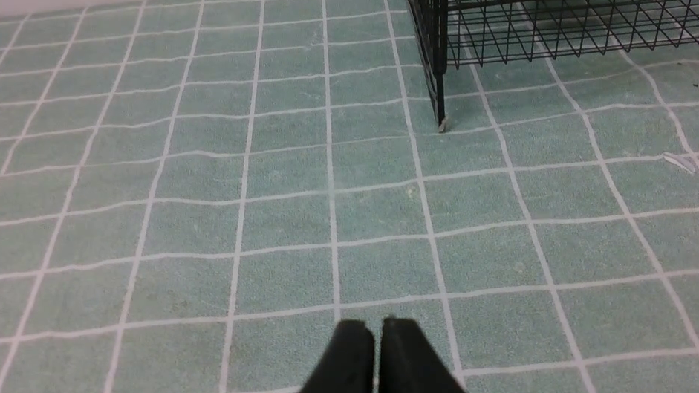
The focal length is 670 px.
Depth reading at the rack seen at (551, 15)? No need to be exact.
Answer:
0.48 meters
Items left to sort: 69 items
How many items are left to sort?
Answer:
69 items
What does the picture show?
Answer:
A grey-green cloth with a white grid pattern covers a surface, with part of a black wire mesh rack or basket at the top right and dark gripper tips at the bottom.
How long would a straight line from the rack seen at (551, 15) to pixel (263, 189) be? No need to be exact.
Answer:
0.26 meters
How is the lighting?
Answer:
The lighting is soft and fairly even, with no harsh shadows.
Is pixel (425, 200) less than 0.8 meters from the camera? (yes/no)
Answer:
yes
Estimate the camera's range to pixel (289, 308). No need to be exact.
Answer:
0.30 meters
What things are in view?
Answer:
A grid-patterned cloth, part of a black wire mesh rack or basket, and dark gripper tips.
